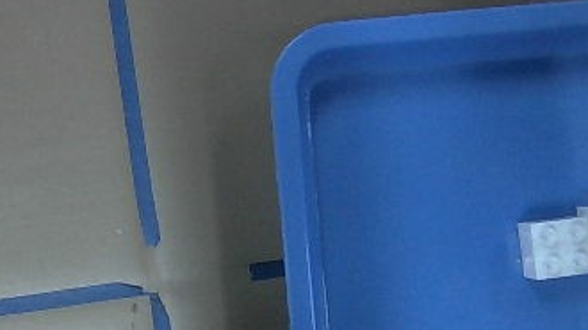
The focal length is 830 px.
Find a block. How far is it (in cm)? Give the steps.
Pixel: (555, 245)
Opposite edges: (552, 220), (559, 276)
Size in pixels = sqrt((559 - 552)**2 + (276 - 220)**2) = 56 px
Physical size ~ 3.2 cm
Distance = focal length * physical size / size in pixels = 830 * 3.2 / 56 = 47.4 cm
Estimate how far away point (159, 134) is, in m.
0.49
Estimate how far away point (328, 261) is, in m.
0.49
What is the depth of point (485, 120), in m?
0.48
